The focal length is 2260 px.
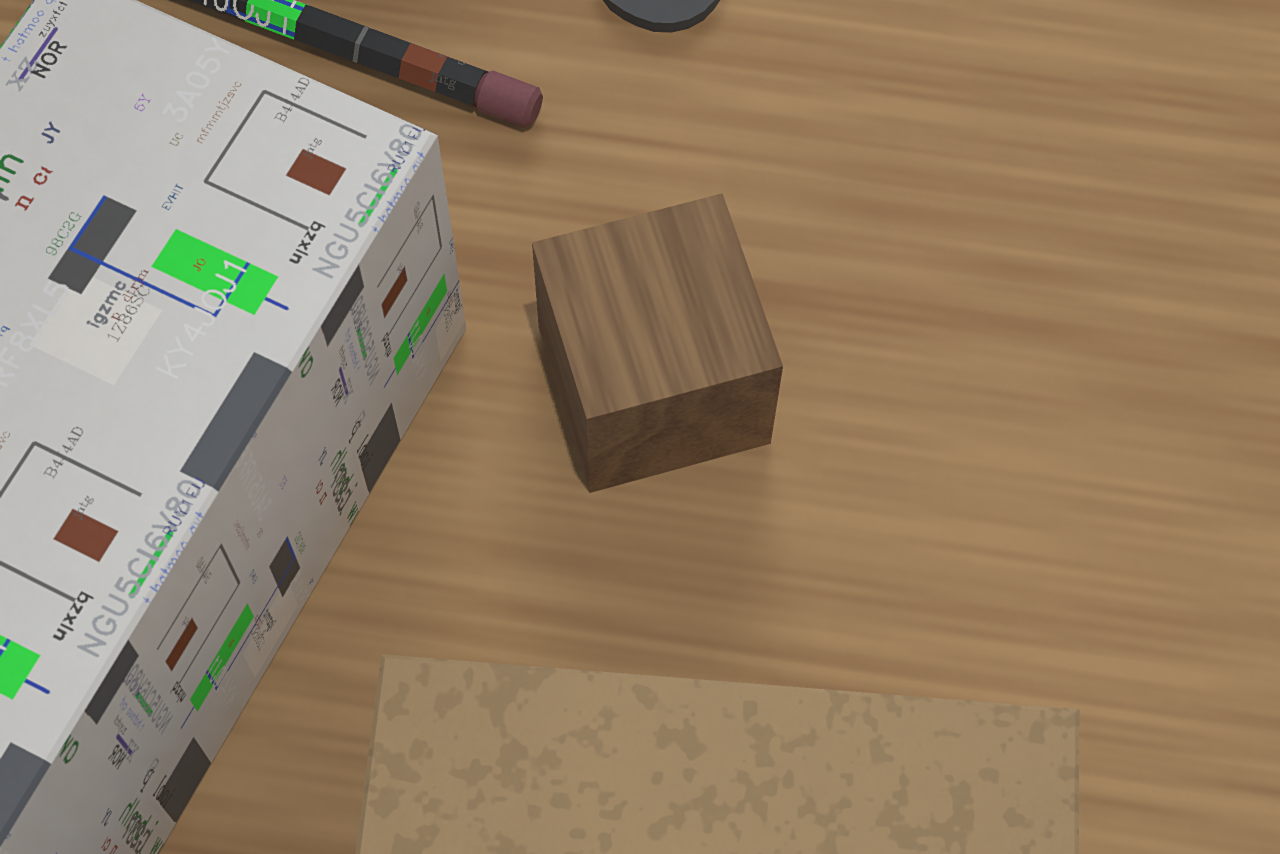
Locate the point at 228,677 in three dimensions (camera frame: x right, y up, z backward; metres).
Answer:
(-0.066, -0.040, -0.362)

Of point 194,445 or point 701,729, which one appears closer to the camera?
point 194,445

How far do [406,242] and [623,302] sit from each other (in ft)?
0.13

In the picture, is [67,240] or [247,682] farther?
[247,682]

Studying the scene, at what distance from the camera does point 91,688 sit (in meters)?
0.31

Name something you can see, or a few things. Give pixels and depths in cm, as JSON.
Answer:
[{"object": "cube", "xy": [657, 342], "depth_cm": 36.9}]

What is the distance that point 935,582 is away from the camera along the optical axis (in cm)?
38.8

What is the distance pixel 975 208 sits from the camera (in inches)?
16.39

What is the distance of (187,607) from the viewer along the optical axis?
329 millimetres

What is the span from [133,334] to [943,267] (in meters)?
0.15

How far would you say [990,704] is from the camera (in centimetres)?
34.4

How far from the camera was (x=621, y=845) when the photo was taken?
33.5cm

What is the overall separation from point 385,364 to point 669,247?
51 millimetres

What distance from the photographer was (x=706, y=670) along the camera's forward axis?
38.2cm

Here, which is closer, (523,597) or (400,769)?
(400,769)

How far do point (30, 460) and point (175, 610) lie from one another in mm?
30

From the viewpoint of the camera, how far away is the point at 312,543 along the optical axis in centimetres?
37.4

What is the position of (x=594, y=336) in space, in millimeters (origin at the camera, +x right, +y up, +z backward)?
(-7, 15, -369)
